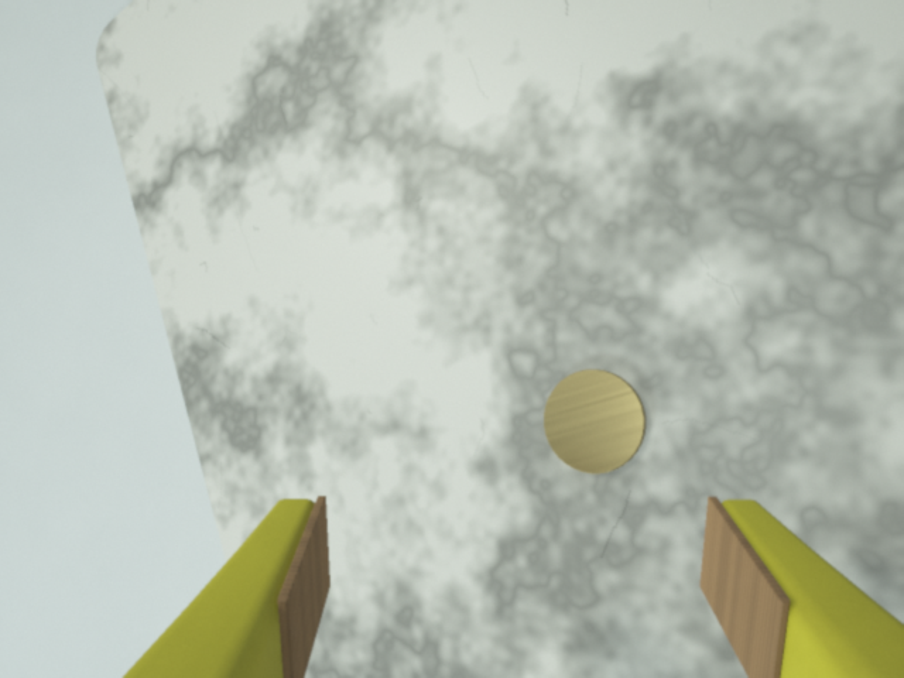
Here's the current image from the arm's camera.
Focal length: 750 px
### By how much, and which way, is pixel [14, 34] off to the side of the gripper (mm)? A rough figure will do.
left by 184

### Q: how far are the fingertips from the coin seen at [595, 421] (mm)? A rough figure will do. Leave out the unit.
48

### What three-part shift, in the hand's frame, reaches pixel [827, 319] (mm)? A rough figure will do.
right by 65, up by 33 and forward by 31

